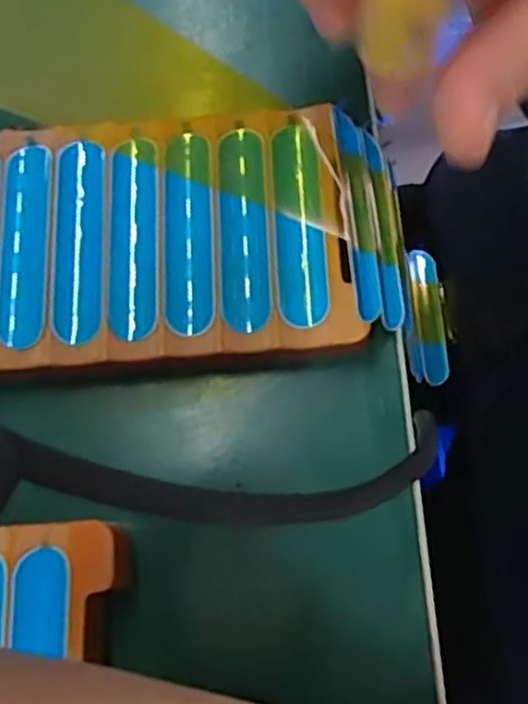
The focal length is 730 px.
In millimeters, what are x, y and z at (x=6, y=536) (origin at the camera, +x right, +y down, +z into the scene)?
(-65, 46, 192)

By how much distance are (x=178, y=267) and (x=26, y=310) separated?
0.04 m

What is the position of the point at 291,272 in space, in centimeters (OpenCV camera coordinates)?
(0.8, -2.3, 20.2)

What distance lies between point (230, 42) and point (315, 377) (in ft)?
0.39

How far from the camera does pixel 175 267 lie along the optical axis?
206mm

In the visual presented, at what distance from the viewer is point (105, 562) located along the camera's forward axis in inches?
7.33

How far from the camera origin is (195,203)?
0.690 ft

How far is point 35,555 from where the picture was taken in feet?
0.62

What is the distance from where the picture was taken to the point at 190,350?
19.9 cm

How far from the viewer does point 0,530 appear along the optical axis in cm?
19.2

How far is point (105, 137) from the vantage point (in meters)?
0.22

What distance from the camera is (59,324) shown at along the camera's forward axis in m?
0.20

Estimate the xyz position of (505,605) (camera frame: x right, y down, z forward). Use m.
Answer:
(0.121, 0.125, 0.359)

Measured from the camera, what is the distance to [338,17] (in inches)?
6.12
